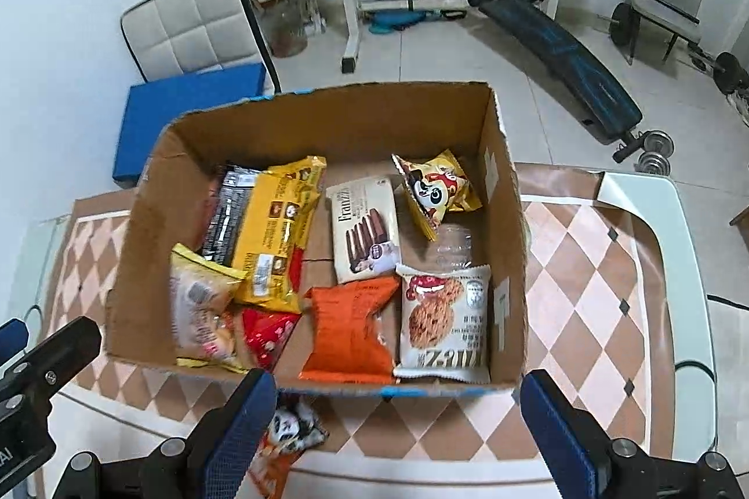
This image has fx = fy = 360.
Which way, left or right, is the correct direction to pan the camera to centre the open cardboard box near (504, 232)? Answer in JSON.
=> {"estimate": "right"}
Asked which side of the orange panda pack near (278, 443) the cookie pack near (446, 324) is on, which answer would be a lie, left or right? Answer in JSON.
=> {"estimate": "left"}
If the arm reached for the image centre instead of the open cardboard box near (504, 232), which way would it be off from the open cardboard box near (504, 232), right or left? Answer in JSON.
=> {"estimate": "left"}
